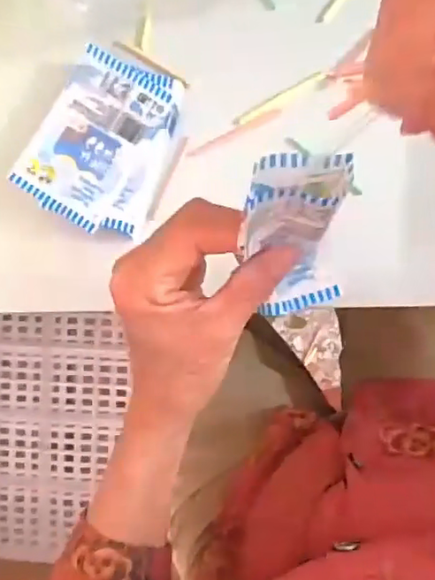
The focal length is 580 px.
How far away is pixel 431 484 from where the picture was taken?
0.366 metres

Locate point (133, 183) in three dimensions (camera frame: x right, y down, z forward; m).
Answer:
(-0.055, -0.068, 0.395)

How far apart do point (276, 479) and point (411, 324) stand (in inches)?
7.65

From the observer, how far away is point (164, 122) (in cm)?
39.7

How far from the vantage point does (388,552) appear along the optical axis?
28.5cm

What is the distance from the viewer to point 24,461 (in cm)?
77.5

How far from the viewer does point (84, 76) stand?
402mm

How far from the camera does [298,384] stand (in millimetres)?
591

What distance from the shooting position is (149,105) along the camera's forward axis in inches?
15.64

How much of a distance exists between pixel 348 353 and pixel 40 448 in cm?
45.1

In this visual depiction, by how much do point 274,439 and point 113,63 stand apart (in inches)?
12.07

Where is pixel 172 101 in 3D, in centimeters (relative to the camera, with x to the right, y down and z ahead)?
(-2.9, -12.2, 40.1)

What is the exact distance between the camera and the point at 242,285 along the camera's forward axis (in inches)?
11.10

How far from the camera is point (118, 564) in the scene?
31.5cm

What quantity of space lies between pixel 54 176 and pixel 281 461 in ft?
0.883

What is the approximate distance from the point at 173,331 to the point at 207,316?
18 millimetres

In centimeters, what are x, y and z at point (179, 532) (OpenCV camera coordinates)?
(-3.5, 22.7, 51.5)
